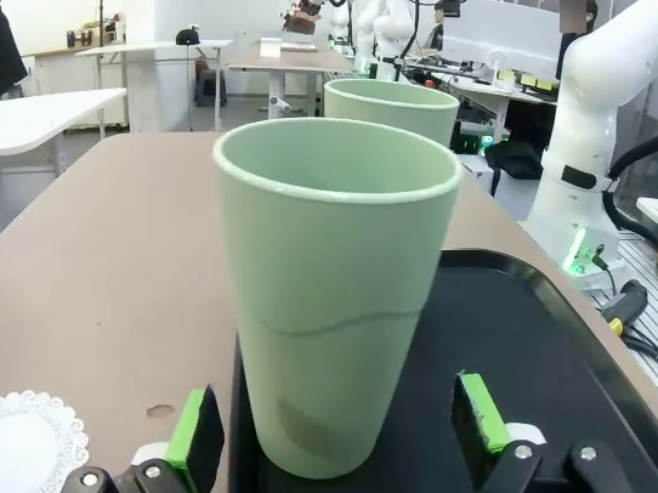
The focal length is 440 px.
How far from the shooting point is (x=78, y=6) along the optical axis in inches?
128.55

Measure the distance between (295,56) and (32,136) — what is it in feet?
5.18

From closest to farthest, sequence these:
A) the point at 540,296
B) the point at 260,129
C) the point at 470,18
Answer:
1. the point at 260,129
2. the point at 540,296
3. the point at 470,18

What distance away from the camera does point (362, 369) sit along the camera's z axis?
15.5 centimetres

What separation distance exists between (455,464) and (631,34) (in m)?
0.59

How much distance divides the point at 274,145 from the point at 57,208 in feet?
1.30

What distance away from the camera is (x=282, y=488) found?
19.6cm

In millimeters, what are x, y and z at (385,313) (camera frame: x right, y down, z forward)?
(18, 22, 141)

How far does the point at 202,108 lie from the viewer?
456.7cm

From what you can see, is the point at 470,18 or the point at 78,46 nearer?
the point at 470,18

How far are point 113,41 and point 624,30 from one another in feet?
13.67

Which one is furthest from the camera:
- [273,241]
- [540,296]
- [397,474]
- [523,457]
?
[540,296]

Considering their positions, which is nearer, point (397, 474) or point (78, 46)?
point (397, 474)

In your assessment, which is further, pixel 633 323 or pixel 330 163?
pixel 633 323

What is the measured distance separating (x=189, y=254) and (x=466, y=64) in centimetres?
211.0

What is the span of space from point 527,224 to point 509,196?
140.0 centimetres

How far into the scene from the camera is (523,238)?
45.3 cm

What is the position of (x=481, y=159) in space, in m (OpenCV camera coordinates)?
(0.761, -0.436, 2.087)

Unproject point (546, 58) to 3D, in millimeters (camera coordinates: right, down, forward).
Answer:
(1076, -936, 1864)

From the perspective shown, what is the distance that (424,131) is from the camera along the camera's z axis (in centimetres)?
24.4

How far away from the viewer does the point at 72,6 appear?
3.25 m

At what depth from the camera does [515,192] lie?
2.00 m

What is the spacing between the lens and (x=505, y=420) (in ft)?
0.78
